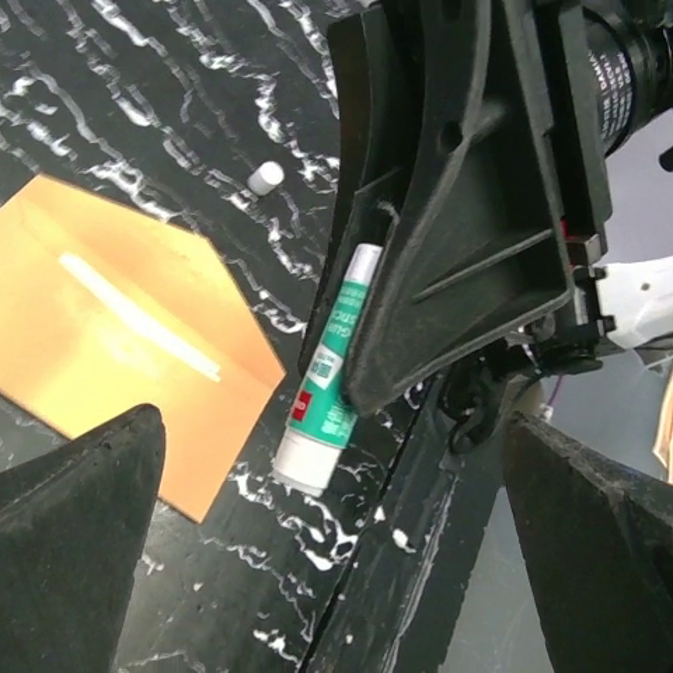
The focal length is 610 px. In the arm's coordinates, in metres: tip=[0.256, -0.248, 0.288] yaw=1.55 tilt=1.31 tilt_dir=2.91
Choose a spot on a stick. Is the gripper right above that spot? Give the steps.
Stick: at (328, 379)
Going straight down, the gripper lands at: (49, 502)
Gap right in the image ≈ 0.014 m
Gap up in the image ≈ 0.016 m
Image right, in the arm's axes = (cos(yaw), sin(yaw)) = (cos(1.55), sin(1.55)) = (0.021, 1.000)
Image up, in the arm's axes = (-sin(yaw), cos(yaw)) = (-1.000, 0.021)
Move = gap right × image right + gap up × image up = 0.014 × (0.021, 1.000) + 0.016 × (-1.000, 0.021) = (-0.016, 0.014) m
Goal = tip + move = (0.256, -0.248) + (-0.016, 0.014) = (0.240, -0.234) m
Length of the move = √((-0.016)² + 0.014²) = 0.021 m
Lined up (within 0.02 m)? 0.021 ≥ 0.02, so no
